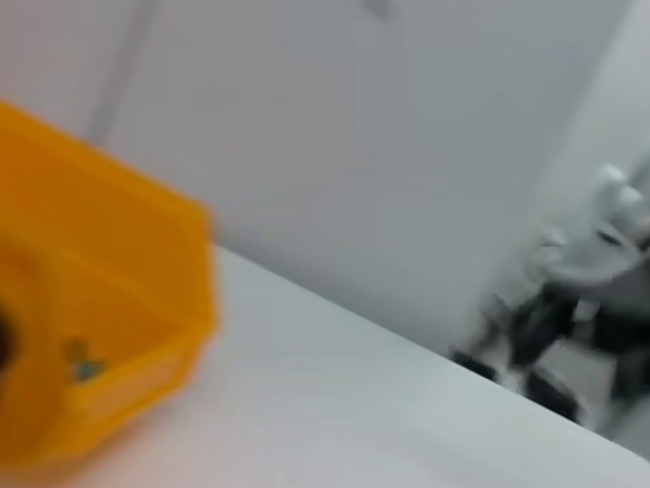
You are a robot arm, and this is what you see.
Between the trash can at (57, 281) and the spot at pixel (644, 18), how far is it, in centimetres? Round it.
232
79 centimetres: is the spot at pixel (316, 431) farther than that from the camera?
No.
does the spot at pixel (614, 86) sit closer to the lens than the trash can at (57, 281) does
No.
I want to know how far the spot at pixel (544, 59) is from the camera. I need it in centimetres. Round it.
77
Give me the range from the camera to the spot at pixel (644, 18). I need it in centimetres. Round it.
238
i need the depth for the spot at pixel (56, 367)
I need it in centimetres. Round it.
39
